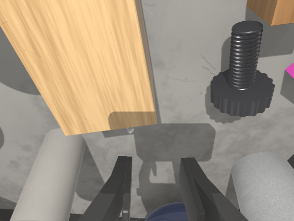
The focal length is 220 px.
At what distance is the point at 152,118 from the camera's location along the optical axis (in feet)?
0.387

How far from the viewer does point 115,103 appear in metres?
0.110

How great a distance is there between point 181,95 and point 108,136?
7.9cm

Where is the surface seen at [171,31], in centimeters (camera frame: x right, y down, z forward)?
(1.6, -5.1, 14.2)

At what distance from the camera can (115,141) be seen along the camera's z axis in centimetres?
21.2

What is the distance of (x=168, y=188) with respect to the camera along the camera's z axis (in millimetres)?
275

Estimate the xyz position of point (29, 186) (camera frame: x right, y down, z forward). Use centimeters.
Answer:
(-8.6, 5.5, 15.8)

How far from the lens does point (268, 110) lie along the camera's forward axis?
0.192m

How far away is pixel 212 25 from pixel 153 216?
0.227 meters

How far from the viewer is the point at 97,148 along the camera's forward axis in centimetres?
22.0

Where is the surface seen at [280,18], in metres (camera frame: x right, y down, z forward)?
(0.063, -0.044, 0.107)

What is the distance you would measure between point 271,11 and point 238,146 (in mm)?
145

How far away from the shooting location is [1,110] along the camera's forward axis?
182 millimetres

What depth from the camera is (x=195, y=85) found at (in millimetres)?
172

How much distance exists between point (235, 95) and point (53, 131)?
153 mm

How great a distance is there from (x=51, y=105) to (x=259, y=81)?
5.03 inches

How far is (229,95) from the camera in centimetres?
14.2
